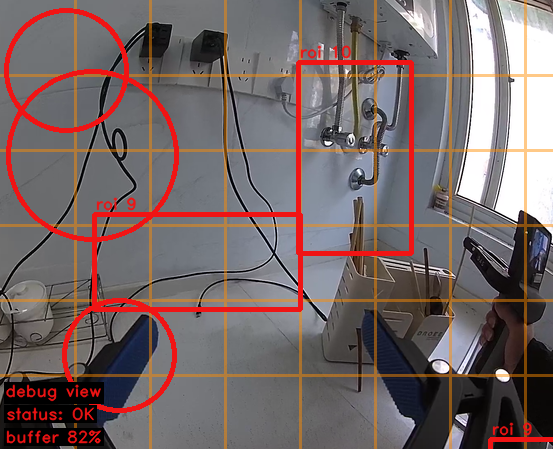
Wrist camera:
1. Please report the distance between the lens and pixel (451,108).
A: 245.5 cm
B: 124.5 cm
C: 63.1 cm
C
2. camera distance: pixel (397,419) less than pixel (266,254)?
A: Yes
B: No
A
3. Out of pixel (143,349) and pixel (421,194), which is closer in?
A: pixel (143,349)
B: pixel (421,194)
A
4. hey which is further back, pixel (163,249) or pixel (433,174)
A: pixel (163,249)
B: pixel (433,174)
B
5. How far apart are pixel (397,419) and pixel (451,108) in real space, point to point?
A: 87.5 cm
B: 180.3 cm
A
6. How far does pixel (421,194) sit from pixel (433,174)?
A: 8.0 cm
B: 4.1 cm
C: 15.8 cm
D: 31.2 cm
A
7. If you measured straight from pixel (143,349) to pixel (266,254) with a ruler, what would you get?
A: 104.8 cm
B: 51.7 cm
B
